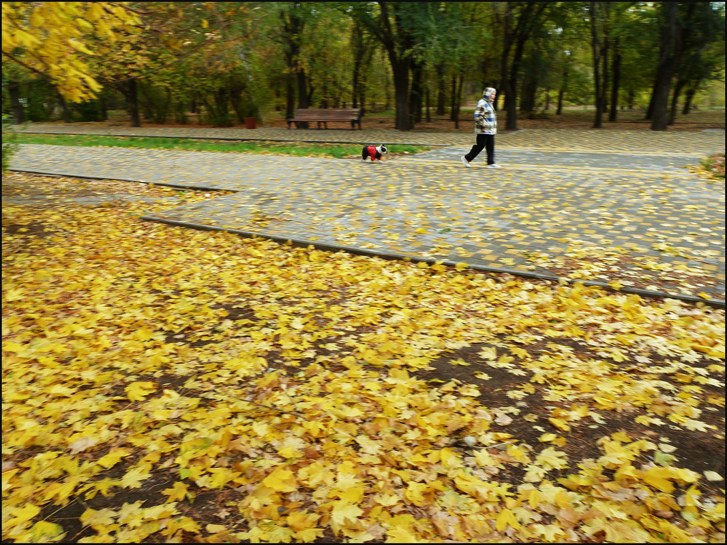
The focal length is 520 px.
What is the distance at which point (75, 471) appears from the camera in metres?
2.88

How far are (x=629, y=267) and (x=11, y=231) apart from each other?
328 inches

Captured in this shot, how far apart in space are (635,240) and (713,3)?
1852cm

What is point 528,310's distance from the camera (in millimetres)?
4758

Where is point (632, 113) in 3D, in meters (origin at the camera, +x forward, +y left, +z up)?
(32.81, -17.00, 10.06)

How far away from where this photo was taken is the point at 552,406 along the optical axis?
337 centimetres

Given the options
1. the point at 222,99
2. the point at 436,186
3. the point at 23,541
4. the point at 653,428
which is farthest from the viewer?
the point at 222,99

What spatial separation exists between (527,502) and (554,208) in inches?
236

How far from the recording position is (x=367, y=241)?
6598mm

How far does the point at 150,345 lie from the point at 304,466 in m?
2.14

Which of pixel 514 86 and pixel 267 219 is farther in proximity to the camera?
pixel 514 86

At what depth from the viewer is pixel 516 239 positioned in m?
6.43

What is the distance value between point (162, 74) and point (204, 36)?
19576mm

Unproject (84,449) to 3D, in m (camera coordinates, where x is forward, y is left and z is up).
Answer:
(3.07, 1.65, -1.05)

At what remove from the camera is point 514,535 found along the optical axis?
238 cm

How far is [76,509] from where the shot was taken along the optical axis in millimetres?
2643

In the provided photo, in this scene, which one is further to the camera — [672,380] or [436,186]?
[436,186]

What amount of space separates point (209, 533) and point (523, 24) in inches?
841

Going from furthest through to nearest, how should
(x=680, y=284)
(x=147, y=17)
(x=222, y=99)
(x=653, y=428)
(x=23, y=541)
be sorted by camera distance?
(x=222, y=99), (x=147, y=17), (x=680, y=284), (x=653, y=428), (x=23, y=541)

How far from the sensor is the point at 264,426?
3.21 meters

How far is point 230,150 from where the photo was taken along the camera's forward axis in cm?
1658

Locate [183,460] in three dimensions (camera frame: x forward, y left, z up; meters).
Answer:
(2.94, 1.02, -1.07)

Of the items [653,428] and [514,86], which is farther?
[514,86]
